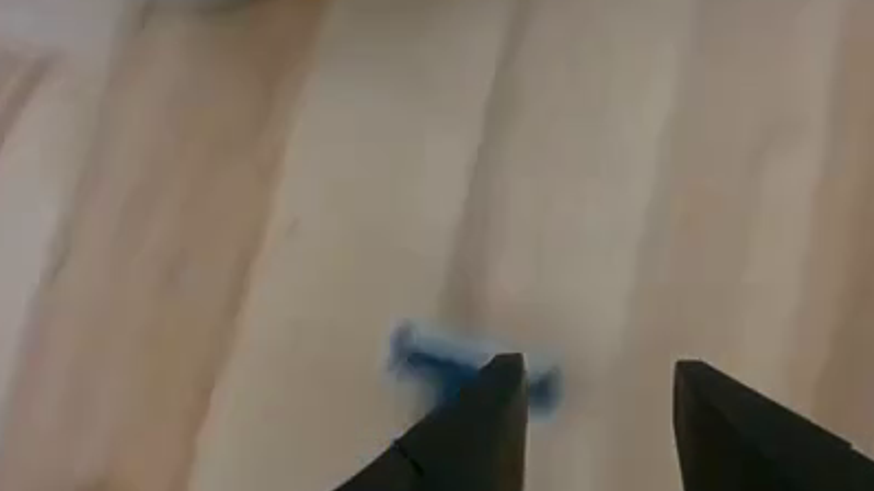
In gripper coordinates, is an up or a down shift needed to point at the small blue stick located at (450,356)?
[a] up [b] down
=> b
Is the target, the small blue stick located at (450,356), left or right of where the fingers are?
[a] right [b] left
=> b
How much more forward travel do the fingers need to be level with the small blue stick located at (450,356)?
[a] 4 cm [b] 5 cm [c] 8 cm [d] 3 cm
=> b
